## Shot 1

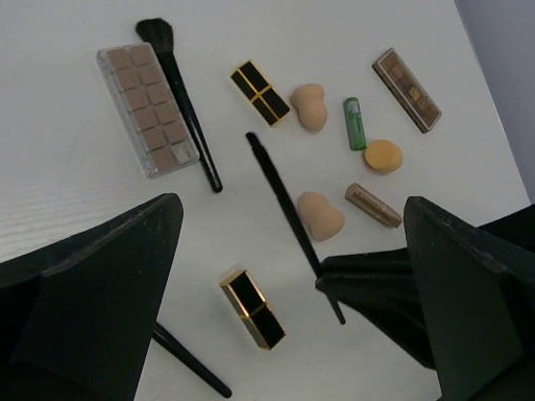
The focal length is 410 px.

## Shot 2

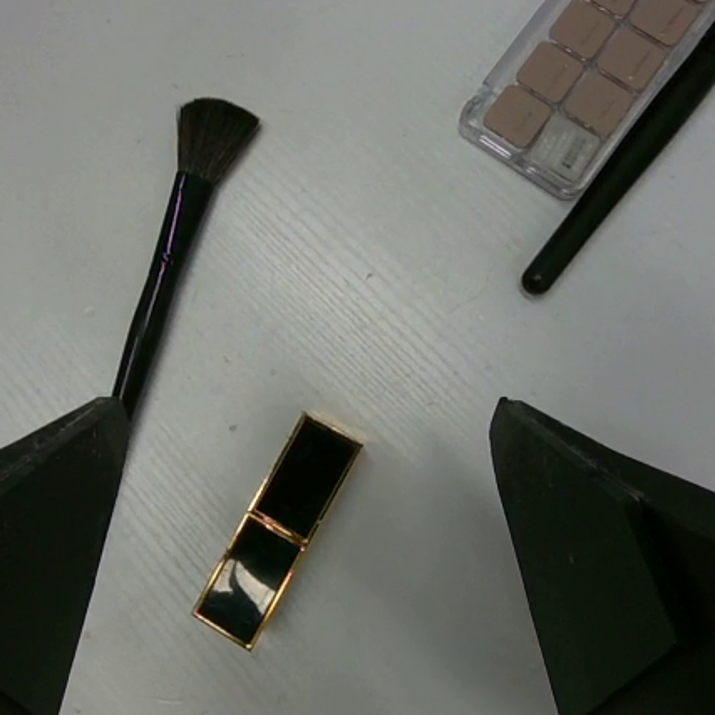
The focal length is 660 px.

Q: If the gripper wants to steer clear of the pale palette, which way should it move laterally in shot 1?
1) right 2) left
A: 1)
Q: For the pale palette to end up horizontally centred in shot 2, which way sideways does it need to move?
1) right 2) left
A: 2)
